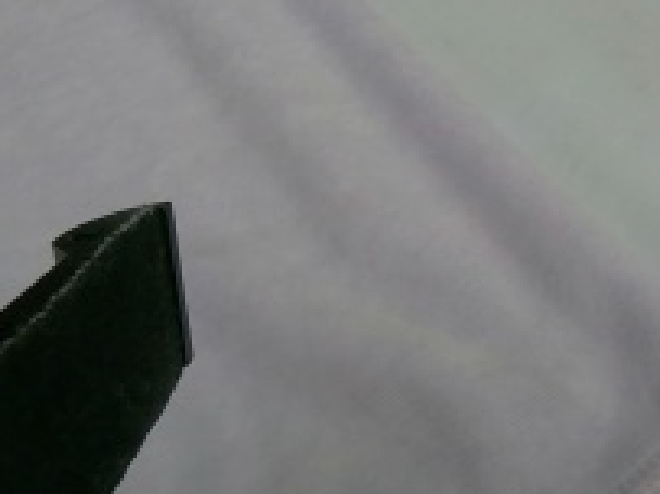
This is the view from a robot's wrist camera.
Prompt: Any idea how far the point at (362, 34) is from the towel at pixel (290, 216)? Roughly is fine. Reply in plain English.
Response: Measured in 3D, the distance from the point at (362, 34) to the towel at pixel (290, 216) is 82 millimetres.

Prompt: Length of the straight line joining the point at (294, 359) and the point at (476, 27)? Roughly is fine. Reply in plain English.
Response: distance from the point at (294, 359) to the point at (476, 27) is roughly 139 millimetres

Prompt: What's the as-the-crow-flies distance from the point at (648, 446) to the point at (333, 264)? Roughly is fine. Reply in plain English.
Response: distance from the point at (648, 446) to the point at (333, 264) is roughly 101 millimetres

